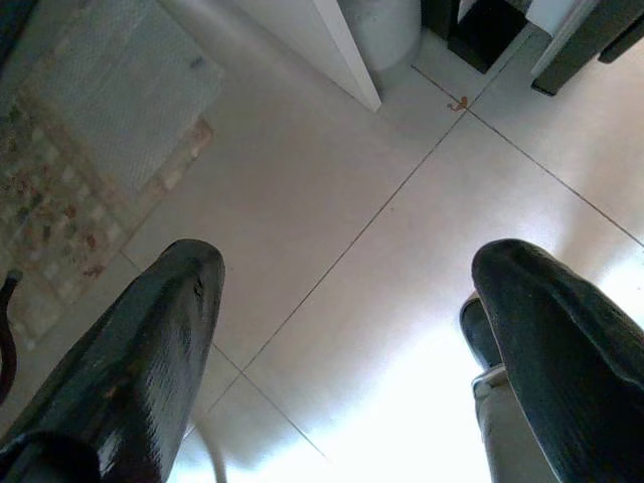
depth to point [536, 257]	8.5 centimeters
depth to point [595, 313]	6.6 centimeters
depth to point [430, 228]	61.2 centimeters
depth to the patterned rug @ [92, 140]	76.3 centimeters
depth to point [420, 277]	61.8 centimeters
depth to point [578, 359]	6.5 centimeters
